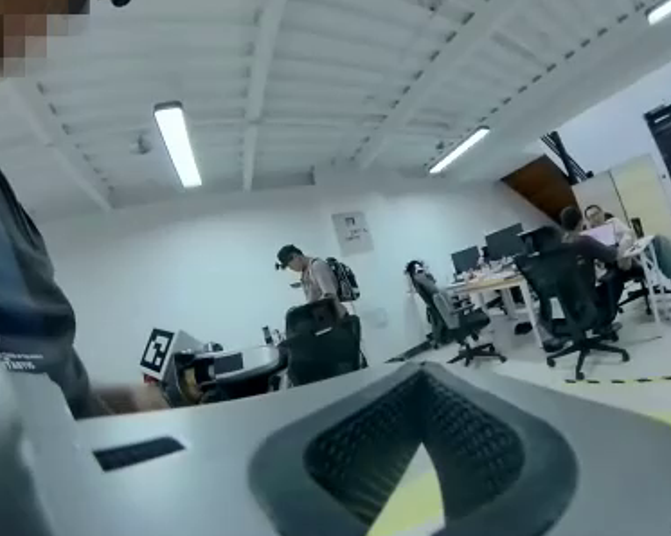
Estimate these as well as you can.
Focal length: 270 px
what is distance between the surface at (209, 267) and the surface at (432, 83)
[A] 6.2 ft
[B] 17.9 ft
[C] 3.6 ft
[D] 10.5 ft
[D] 10.5 ft

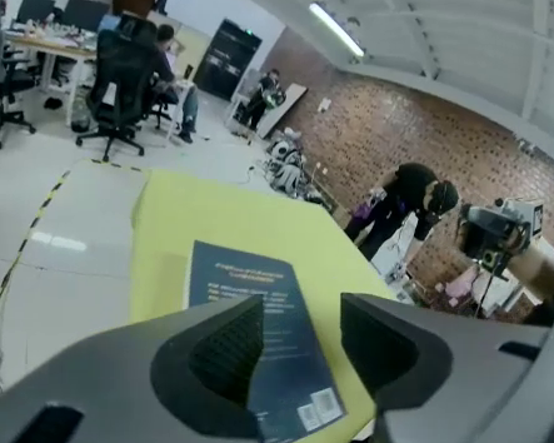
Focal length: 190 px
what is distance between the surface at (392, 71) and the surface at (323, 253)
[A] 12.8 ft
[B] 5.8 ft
[A] 12.8 ft

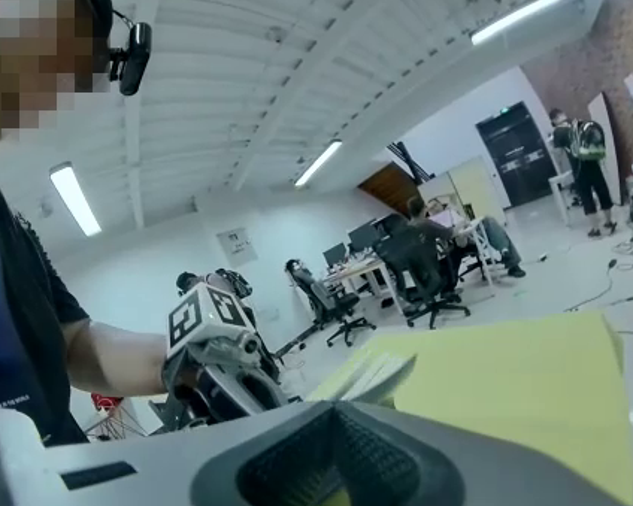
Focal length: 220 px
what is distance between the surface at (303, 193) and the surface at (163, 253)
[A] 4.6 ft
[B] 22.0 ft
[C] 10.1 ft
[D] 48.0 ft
[C] 10.1 ft

